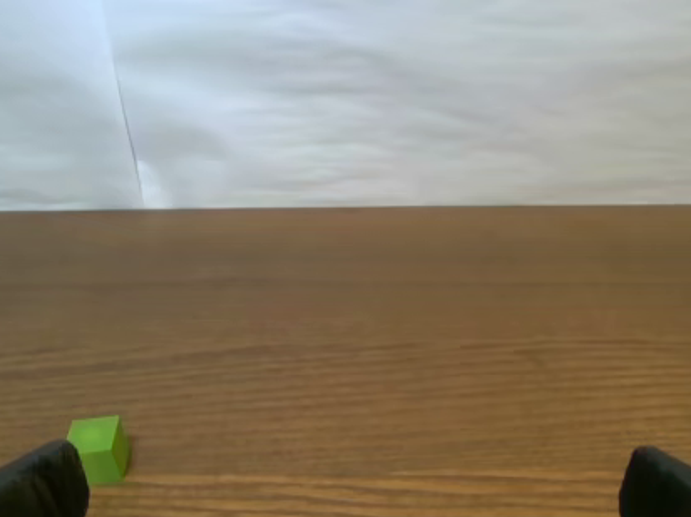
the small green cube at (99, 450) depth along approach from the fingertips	12.4 centimeters
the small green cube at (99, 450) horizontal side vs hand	left
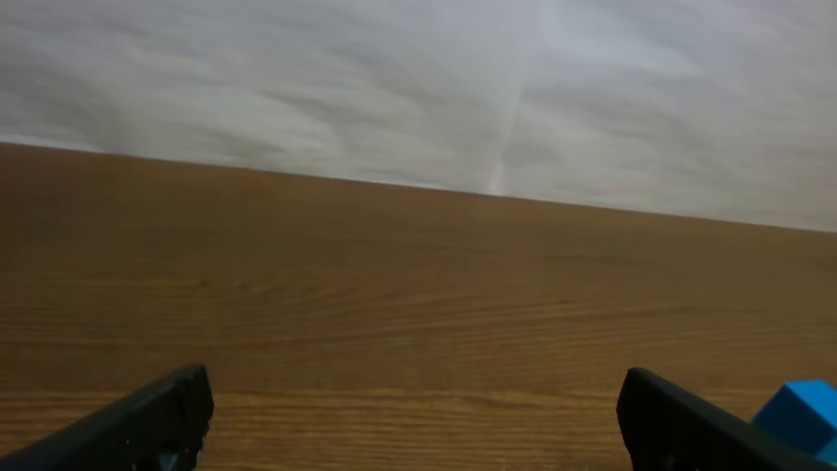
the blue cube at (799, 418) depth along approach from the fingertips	8.3 centimeters
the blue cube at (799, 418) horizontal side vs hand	right
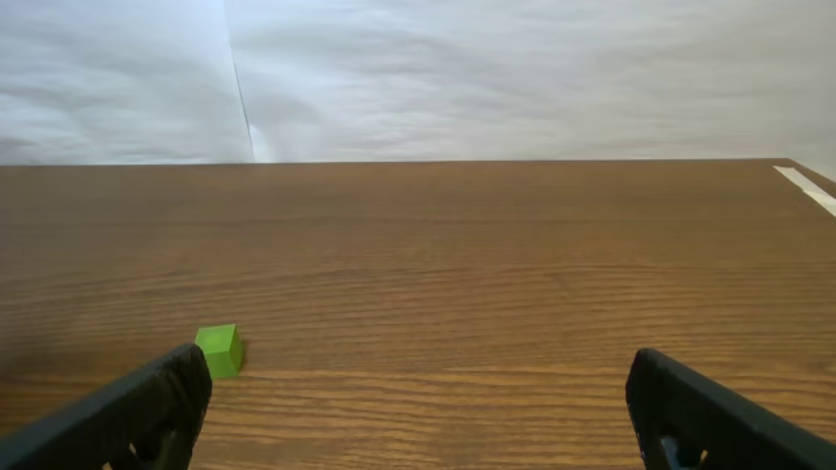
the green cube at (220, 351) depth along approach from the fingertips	12.4 centimeters
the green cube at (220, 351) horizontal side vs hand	left
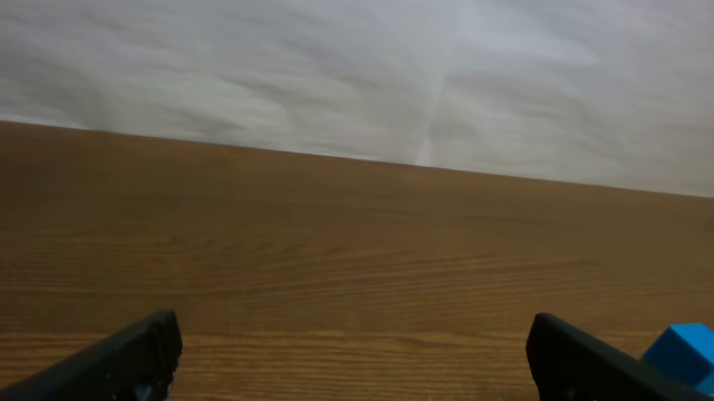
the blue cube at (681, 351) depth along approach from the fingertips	8.5 centimeters
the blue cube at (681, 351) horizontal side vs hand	right
